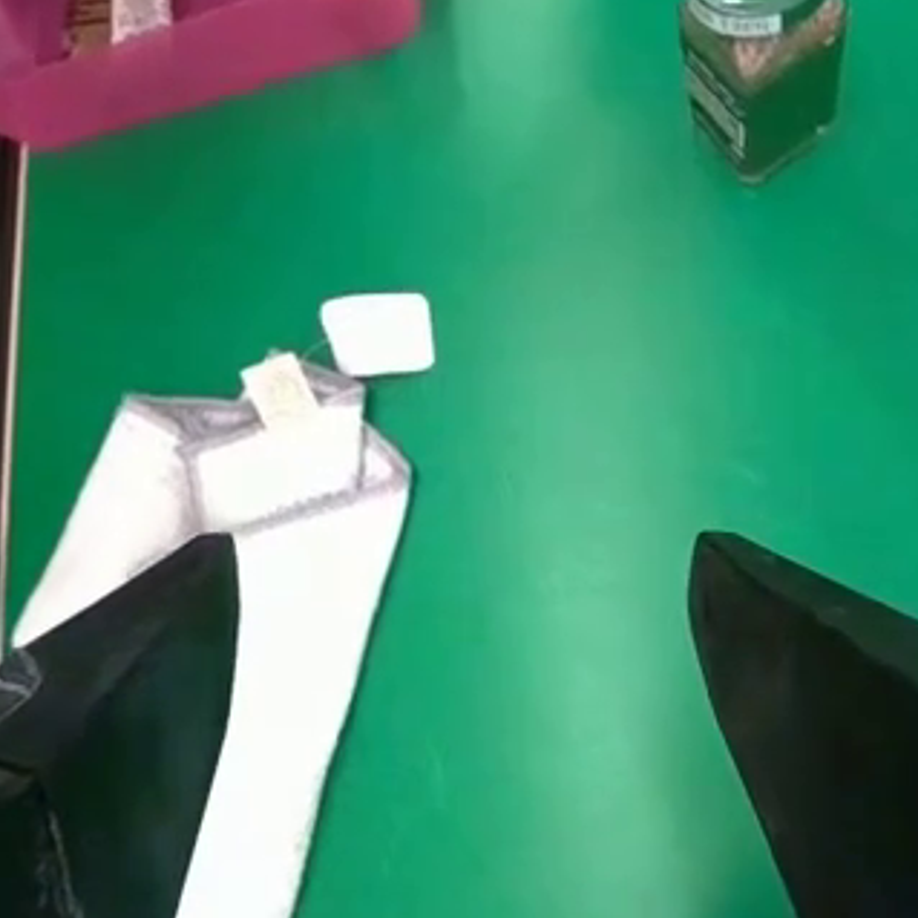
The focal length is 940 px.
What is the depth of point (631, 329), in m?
0.387
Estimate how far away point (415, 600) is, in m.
0.392
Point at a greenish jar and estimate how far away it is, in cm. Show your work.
Pixel: (764, 15)
Edge pixels: (683, 47), (841, 47)
Apparent size = 841 - 683 = 158 px
Physical size: about 5.1 cm
Depth = focal length * physical size / apparent size = 940 * 5.1 / 158 = 30.3 cm
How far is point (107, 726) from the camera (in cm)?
6.6
